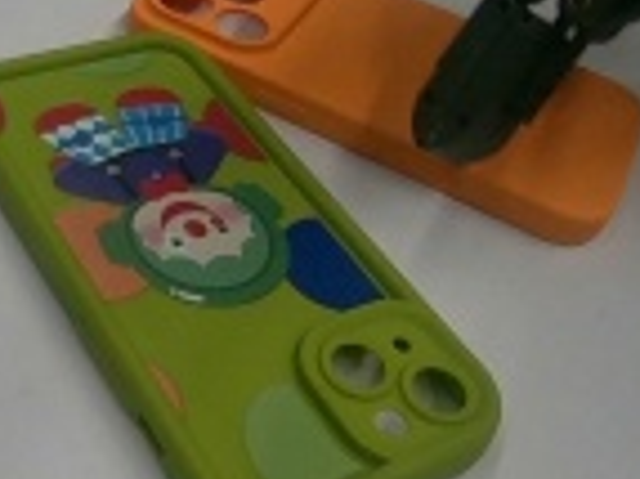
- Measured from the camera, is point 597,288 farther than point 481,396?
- yep
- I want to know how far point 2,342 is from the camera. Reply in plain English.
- Somewhere near 8.2 inches.
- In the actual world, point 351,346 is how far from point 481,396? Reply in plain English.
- ~1.2 inches
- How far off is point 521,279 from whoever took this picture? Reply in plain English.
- It's about 10.6 inches away.
